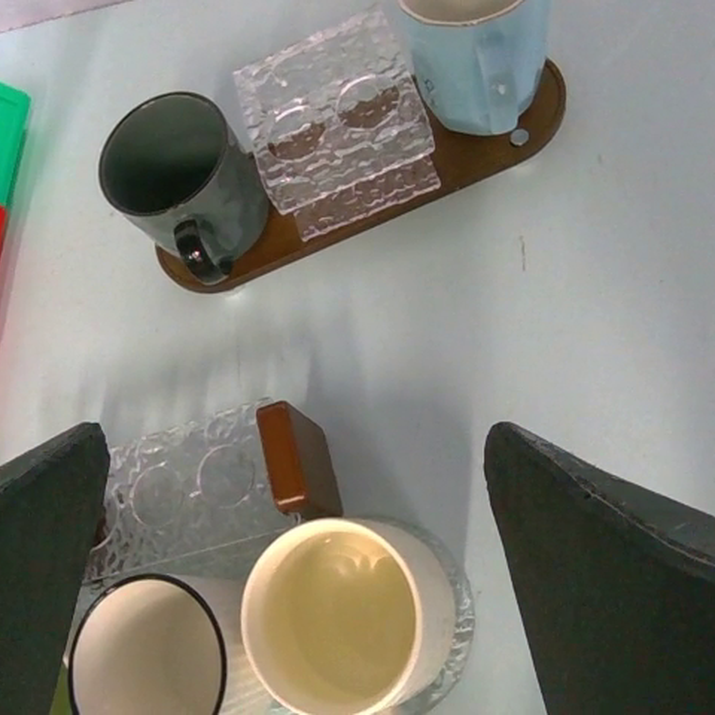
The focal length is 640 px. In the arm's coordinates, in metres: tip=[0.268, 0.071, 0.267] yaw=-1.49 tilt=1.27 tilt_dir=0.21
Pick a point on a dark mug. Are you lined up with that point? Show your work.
Dark mug: at (178, 178)
Spot straight below the gripper: (453, 533)
Gap right in the picture ≈ -0.165 m
Gap up in the picture ≈ 0.245 m
Picture right, in the arm's axes = (cos(yaw), sin(yaw)) = (cos(-1.49), sin(-1.49)) = (0.081, -0.997)
Picture up, in the arm's axes = (-sin(yaw), cos(yaw)) = (0.997, 0.081)
Move = gap right × picture right + gap up × picture up = -0.165 × (0.081, -0.997) + 0.245 × (0.997, 0.081) = (0.231, 0.184) m
Target = tip + move = (0.268, 0.071) + (0.231, 0.184) = (0.499, 0.255) m
Distance to move = √(0.231² + 0.184²) = 0.295 m
Lined up (within 0.02 m)? 0.295 ≥ 0.02, so no
